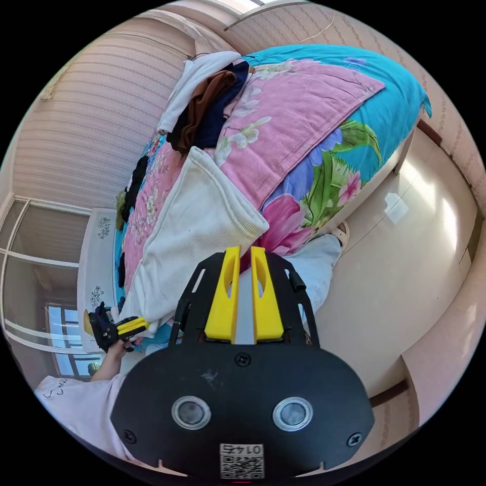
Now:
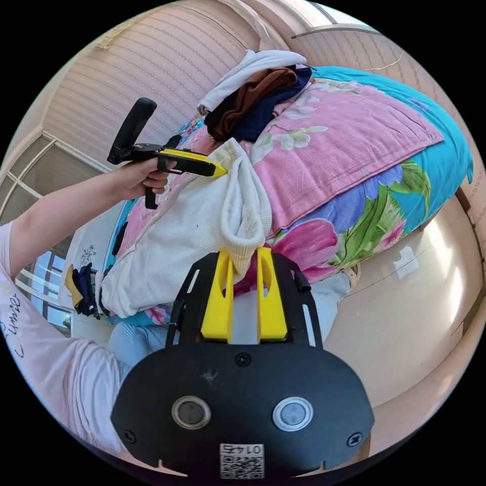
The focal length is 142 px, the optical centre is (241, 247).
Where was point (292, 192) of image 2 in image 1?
[254, 182]
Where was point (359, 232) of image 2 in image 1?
[317, 194]
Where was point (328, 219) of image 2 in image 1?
[288, 193]
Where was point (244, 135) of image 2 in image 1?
[205, 144]
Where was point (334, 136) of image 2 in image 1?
[277, 124]
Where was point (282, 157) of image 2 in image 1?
[240, 155]
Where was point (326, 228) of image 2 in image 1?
[288, 200]
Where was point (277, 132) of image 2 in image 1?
[231, 134]
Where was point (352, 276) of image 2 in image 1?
[341, 235]
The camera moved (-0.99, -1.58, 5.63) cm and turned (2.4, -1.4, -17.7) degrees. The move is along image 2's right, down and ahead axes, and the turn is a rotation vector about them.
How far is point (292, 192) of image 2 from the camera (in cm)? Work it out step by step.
In image 1: (254, 182)
Lens distortion: small
Corrected for the turn = (254, 182) rotated by (-2.4, 1.4, 17.7) degrees = (275, 196)
Disparity in x = 275 - 292 = -17 px
Pixels from centre = 275 - 241 = 34 px
Depth = (focal length * move right - pixels from centre * move ahead) / disparity = (142 * (-0.99) - 34 * 5.63) / (-17) = (-140.58 - 191.42) / (-17) = -332 / (-17) = 19.5 cm
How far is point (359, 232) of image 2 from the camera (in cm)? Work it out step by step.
In image 1: (317, 194)
Lens distortion: too large to triangulate
Estimated depth ~ 15.7 cm
